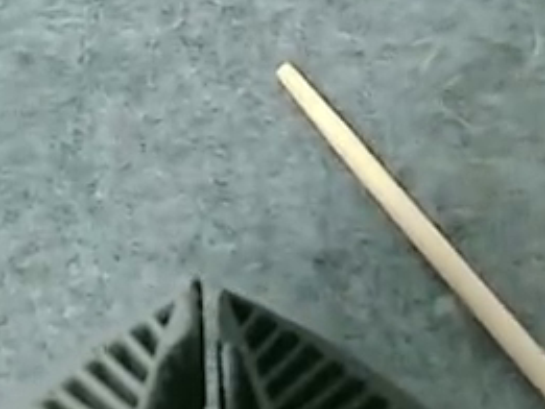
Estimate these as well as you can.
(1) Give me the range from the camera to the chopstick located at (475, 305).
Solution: 18.4 centimeters
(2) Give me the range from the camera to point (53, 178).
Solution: 19.3 centimeters
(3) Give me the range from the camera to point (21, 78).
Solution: 19.7 centimeters
